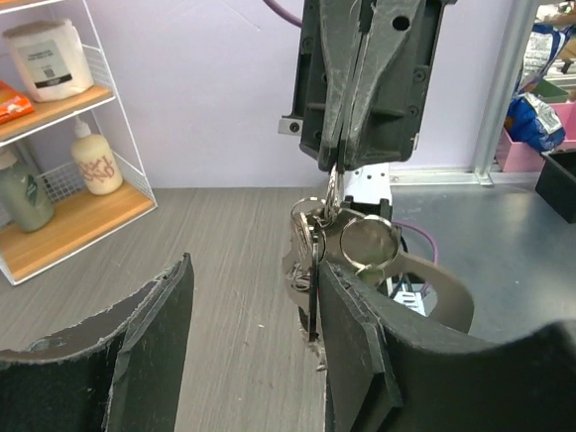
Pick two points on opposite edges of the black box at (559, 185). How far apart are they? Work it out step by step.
Actual size ~ 11.0 cm
Edges: (559, 152), (559, 213)
Size in pixels = 213 - 152 = 61 px
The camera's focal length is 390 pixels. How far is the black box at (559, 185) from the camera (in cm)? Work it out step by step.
Depth = focal length * actual size / size in pixels = 390 * 11.0 / 61 = 70.3 cm
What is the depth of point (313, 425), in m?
0.453
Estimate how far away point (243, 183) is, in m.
0.888
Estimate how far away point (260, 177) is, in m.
0.872
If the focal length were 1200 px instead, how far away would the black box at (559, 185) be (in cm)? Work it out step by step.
Depth = focal length * actual size / size in pixels = 1200 * 11.0 / 61 = 216.4 cm
